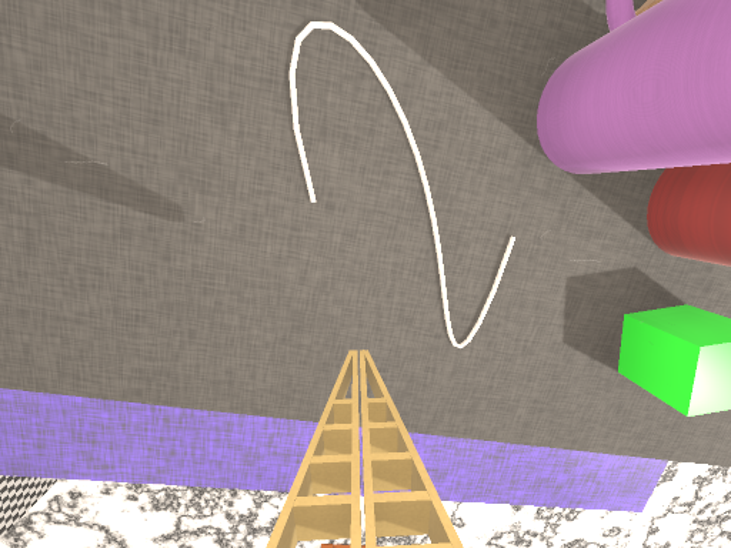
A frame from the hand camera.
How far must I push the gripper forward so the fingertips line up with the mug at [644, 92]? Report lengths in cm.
2.5 cm
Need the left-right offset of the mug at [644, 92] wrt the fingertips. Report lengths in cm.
11.1 cm to the right
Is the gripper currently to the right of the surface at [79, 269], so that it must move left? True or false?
true
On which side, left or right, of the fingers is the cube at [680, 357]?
right
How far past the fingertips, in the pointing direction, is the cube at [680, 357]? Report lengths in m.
0.048 m
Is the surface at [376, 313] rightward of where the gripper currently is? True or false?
true
